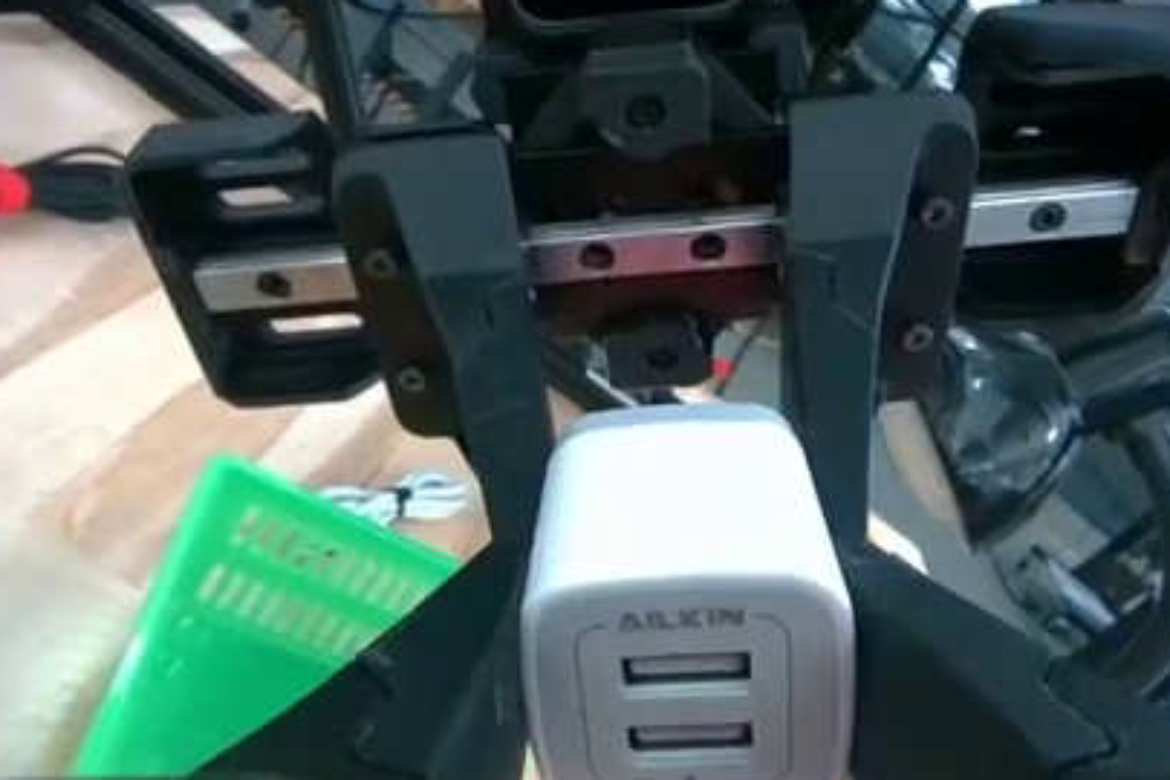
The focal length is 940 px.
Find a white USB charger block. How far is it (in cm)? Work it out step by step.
Position in the image: (683, 611)
Edge pixels: (524, 613), (850, 613)
Size in the image = 850 − 524 = 326 px
True size ≈ 2.9 cm
Distance from the camera = focal length × true size / size in the image = 940 × 2.9 / 326 = 8.4 cm
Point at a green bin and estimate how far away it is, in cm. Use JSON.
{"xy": [284, 585], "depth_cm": 31.6}
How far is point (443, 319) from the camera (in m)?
0.137
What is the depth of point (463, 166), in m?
0.146
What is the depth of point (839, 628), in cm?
8.5
